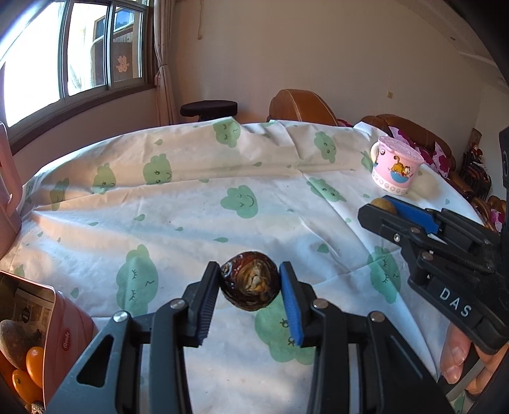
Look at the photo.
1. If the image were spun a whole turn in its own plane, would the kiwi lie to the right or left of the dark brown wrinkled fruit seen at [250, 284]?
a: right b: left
a
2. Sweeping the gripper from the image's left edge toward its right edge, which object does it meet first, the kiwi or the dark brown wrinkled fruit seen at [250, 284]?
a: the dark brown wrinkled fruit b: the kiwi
a
